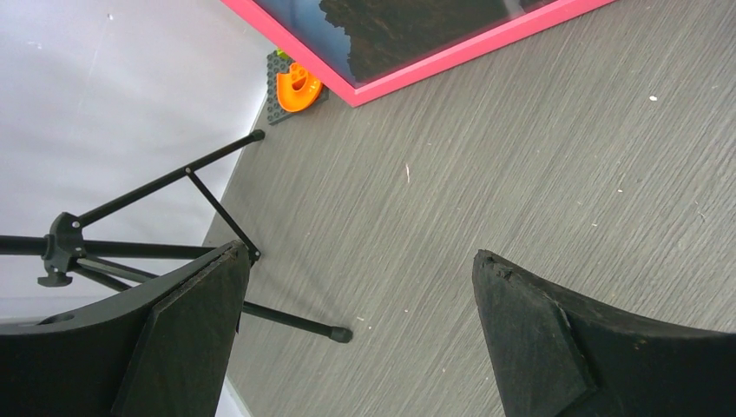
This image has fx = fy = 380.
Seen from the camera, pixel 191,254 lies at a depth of 0.489 m.
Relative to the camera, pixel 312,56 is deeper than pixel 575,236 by 0.095 m.
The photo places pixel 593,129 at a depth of 0.334 m.
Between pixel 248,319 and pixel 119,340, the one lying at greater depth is pixel 248,319.
